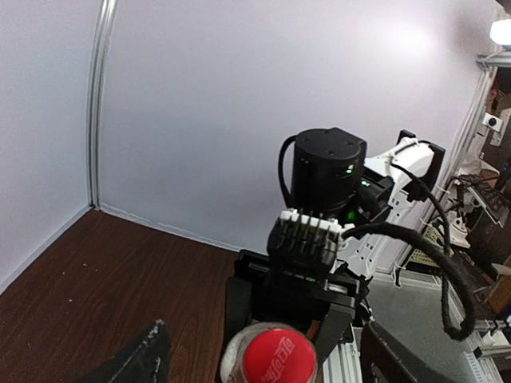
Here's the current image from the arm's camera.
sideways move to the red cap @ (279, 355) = right: 9mm
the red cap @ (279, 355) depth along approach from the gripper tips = 28mm
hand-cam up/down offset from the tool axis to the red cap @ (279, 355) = down: 55mm
